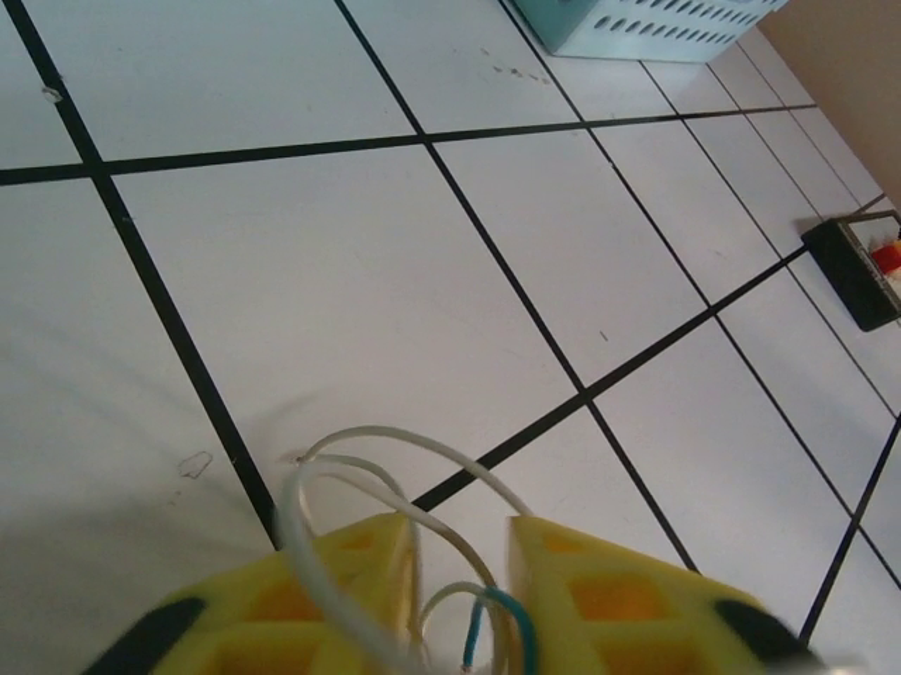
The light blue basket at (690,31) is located thirteen inches from the end effector's fingertips.
